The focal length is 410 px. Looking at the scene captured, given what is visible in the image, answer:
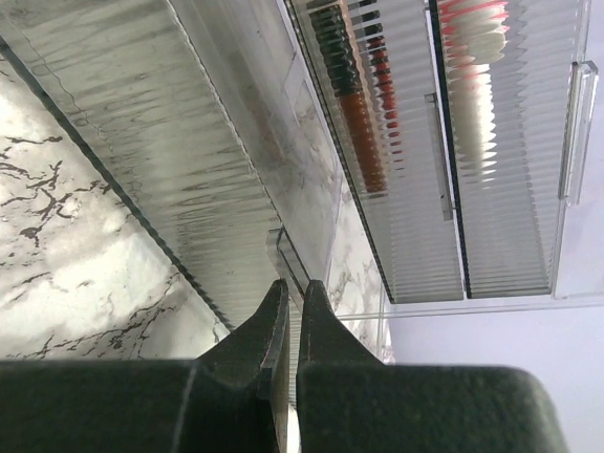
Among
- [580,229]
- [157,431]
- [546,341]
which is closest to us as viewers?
[157,431]

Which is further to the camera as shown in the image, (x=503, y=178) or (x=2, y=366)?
(x=503, y=178)

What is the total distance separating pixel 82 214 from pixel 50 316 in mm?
32

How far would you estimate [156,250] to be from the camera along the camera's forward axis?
0.517 ft

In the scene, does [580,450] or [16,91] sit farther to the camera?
[580,450]

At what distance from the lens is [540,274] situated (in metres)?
0.225

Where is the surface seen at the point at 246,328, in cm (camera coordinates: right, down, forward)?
(-1.3, 2.4, 9.8)

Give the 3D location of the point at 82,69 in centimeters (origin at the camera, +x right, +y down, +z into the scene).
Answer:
(-5.7, -4.1, 11.0)

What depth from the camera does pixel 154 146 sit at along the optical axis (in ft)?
0.398

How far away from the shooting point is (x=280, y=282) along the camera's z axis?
13.7cm

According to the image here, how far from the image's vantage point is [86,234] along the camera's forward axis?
0.130 meters

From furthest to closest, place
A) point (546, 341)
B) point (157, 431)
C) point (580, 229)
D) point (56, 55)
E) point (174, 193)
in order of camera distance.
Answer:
point (546, 341), point (580, 229), point (174, 193), point (56, 55), point (157, 431)

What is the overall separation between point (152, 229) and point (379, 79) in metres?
0.107

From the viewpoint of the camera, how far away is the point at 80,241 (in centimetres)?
12.7

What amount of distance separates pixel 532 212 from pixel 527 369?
18.03 inches

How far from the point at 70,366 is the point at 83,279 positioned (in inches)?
4.07

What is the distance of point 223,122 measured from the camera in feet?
0.354

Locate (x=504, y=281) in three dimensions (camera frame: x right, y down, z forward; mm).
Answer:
(118, 32, 232)

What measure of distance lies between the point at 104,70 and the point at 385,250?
0.166 m

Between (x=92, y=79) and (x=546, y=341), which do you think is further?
(x=546, y=341)

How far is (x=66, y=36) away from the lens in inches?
4.12

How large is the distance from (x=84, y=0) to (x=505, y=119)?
152 mm

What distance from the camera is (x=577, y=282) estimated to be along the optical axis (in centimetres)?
51.6
